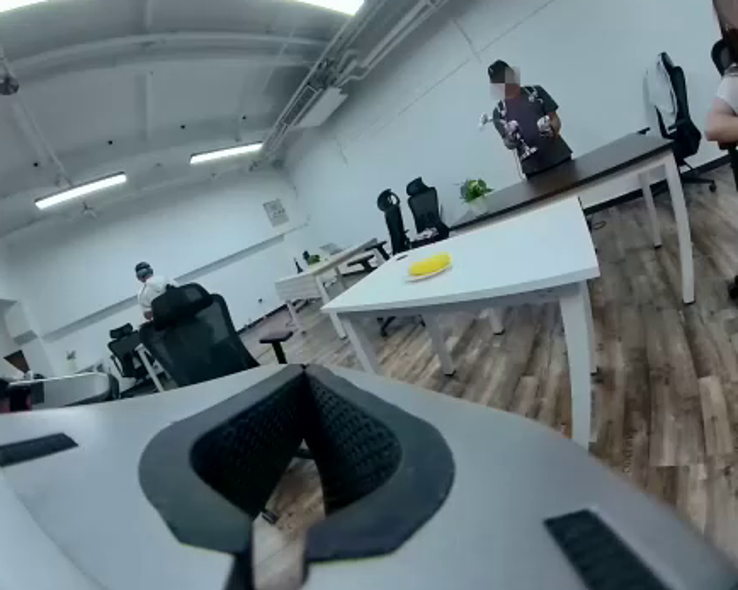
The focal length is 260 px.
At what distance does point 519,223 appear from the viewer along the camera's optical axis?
0.910 m

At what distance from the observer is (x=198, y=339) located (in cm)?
118.6

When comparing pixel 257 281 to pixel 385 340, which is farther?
pixel 257 281

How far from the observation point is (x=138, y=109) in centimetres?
179.2

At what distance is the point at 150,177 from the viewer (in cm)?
303.7

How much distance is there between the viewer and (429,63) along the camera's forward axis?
2.475m

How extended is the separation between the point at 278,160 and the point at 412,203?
3646 millimetres

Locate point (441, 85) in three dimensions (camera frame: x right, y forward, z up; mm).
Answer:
(1044, 2585, 2493)

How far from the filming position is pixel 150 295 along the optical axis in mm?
2210

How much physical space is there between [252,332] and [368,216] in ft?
9.567

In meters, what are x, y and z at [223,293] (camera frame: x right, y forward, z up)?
(-2.654, 4.287, -0.051)

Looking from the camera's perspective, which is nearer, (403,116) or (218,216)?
(403,116)

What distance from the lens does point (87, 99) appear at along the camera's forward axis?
1156mm

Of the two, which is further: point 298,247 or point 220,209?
point 298,247

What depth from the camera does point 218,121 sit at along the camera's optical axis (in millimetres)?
2967

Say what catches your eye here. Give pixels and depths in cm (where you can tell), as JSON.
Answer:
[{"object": "standing person", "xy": [527, 121], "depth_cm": 155.4}, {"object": "dark table", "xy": [618, 162]}]

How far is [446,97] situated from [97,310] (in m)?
6.072

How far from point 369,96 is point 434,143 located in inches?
50.10
